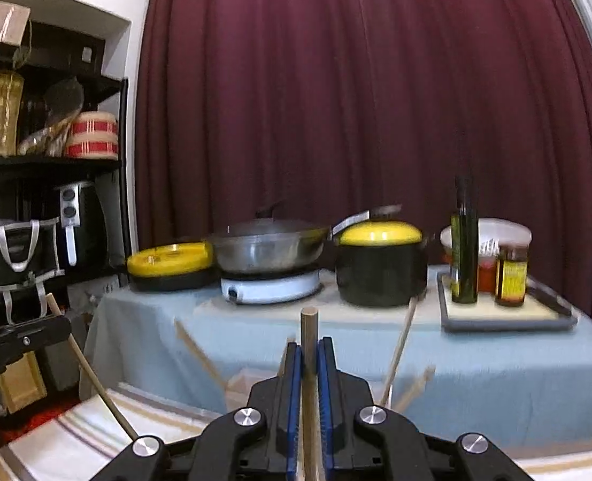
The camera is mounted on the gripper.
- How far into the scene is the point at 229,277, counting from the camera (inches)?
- 30.1 inches
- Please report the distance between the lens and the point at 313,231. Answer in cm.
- 74.3 centimeters
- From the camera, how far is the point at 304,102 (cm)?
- 105.8 centimeters
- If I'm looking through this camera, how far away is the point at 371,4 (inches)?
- 35.7 inches
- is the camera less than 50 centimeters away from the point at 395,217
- nope
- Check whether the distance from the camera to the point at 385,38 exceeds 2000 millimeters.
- nope
